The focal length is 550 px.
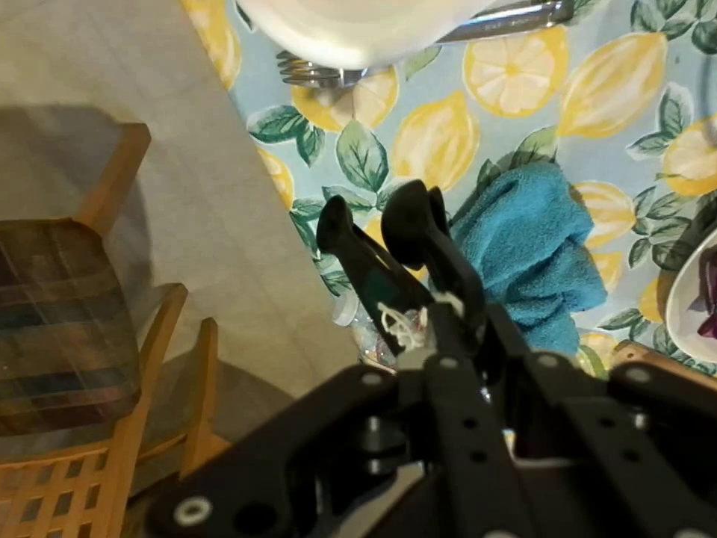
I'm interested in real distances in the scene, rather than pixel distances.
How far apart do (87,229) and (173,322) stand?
50.8cm

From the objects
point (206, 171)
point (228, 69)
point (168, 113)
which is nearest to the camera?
point (228, 69)

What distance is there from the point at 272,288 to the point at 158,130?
1.553 ft

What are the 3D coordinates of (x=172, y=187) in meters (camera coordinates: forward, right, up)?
(1.238, -0.416, 0.181)

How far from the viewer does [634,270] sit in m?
0.512

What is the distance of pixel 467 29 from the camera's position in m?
0.367

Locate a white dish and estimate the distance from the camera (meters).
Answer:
(684,328), 0.526 meters

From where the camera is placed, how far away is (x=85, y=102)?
3.657ft

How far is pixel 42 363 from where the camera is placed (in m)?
0.911

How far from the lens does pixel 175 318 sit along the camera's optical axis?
4.239 feet

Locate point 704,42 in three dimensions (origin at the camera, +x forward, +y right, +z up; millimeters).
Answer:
(394, 252, 164)

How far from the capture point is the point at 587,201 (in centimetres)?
46.3

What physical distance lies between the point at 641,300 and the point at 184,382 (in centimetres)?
134.9

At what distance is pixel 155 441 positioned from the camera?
1249 mm

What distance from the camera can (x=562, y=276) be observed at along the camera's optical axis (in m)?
0.451

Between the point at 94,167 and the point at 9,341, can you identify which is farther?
the point at 94,167

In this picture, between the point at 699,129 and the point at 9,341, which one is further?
the point at 9,341

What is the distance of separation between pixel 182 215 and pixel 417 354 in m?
1.221
